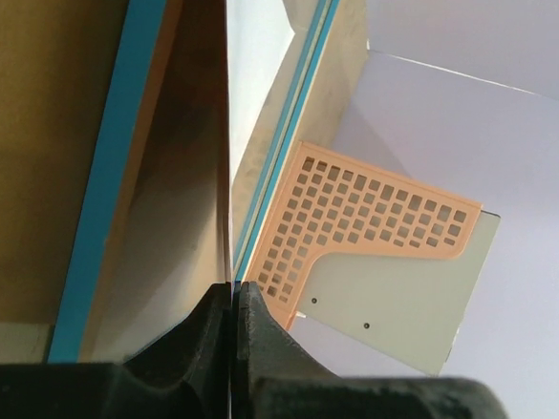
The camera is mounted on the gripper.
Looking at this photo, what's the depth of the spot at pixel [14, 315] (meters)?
About 0.205 m

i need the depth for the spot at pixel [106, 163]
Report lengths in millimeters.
About 214 mm

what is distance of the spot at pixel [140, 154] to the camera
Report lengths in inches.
About 8.6 in

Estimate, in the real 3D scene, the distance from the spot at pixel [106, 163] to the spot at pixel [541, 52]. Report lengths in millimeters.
About 799 mm

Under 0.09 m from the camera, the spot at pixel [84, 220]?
No

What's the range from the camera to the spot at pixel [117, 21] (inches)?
About 7.9 in

